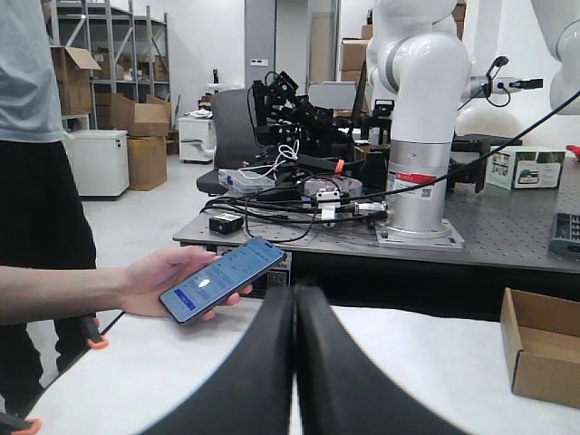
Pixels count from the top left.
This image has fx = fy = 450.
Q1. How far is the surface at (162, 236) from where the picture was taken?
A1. approx. 281.7 centimetres

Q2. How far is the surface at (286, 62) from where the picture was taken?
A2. approx. 525.2 centimetres

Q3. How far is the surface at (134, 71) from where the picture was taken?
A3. approx. 527.7 centimetres

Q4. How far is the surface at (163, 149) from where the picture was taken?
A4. approx. 418.6 centimetres

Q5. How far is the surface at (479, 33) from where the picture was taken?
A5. approx. 305.3 centimetres

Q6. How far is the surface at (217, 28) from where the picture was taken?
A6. approx. 591.3 centimetres

